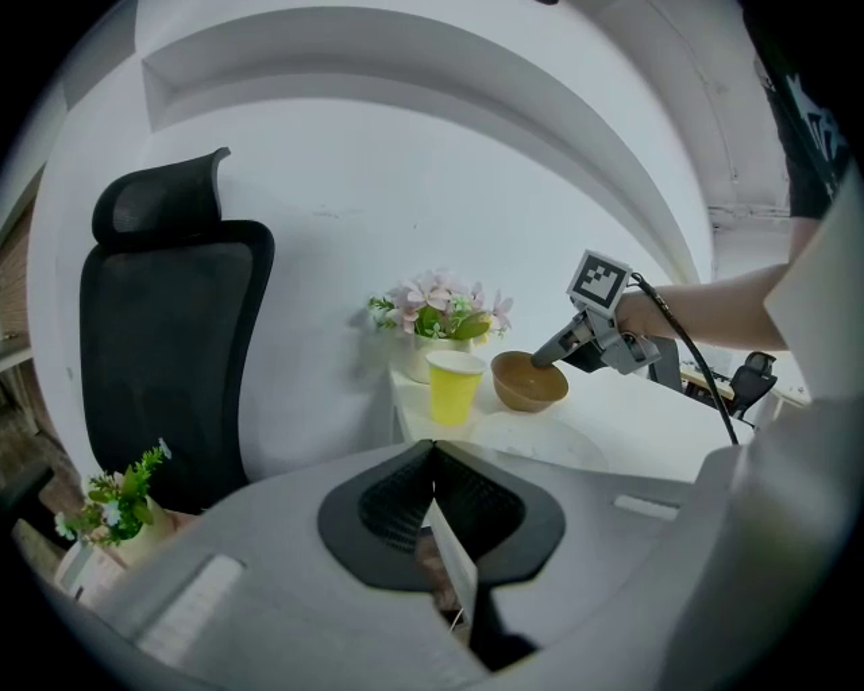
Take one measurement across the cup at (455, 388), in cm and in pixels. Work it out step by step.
Physical size ~ 5.4 cm
Edge pixels: (429, 388), (477, 388)
Apparent size = 477 - 429 = 48 px
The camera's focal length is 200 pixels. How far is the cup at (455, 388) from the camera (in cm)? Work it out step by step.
Distance from the camera = focal length * physical size / apparent size = 200 * 5.4 / 48 = 22.5 cm
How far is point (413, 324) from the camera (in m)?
0.309
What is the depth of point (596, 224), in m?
0.535
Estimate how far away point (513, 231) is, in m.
0.449
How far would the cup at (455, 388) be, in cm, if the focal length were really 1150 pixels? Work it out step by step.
Distance from the camera = focal length * physical size / apparent size = 1150 * 5.4 / 48 = 129.4 cm
